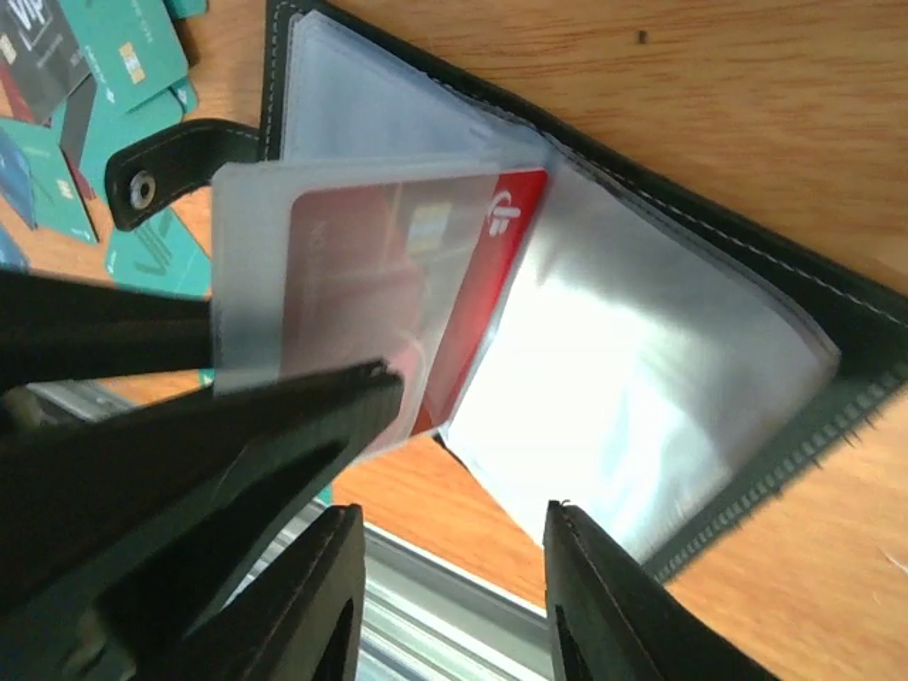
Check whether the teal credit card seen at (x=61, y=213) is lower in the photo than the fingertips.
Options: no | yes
no

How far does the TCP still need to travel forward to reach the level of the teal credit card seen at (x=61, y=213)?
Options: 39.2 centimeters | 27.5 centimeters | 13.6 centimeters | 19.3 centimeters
19.3 centimeters

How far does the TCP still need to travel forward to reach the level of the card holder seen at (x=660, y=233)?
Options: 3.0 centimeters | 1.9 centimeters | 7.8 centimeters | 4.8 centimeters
3.0 centimeters

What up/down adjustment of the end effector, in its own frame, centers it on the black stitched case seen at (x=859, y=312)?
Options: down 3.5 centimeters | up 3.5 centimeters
up 3.5 centimeters

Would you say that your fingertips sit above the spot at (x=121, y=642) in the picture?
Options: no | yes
yes

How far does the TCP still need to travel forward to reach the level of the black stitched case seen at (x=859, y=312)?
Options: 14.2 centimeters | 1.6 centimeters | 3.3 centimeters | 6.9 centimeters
1.6 centimeters

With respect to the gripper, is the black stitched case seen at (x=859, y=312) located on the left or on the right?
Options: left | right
right

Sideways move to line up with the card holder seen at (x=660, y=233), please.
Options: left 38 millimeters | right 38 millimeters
right 38 millimeters

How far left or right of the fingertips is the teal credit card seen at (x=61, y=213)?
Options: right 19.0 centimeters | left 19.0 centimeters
left 19.0 centimeters

